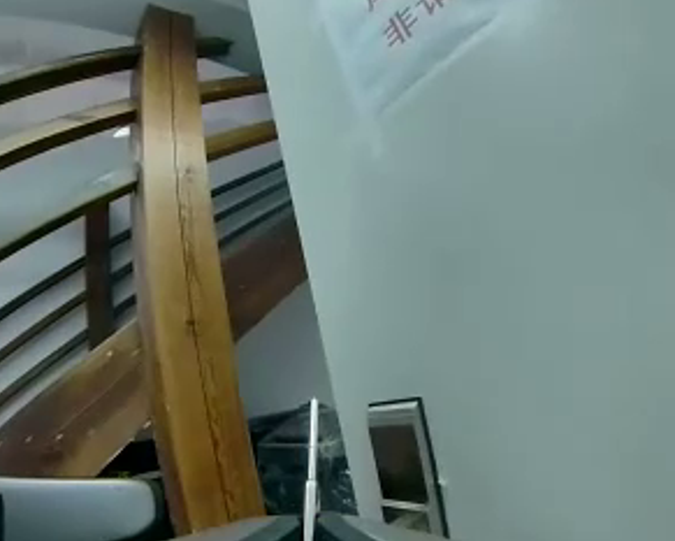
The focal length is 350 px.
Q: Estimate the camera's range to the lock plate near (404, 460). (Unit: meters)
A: Roughly 0.299m.
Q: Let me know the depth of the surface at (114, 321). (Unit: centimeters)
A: Roughly 176.7cm.
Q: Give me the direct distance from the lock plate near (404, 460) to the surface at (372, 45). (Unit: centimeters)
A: Roughly 43.7cm.
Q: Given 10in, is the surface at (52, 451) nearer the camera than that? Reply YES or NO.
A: NO.
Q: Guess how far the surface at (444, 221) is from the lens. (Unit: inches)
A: Roughly 11.8in.
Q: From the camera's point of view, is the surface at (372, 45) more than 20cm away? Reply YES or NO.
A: YES.
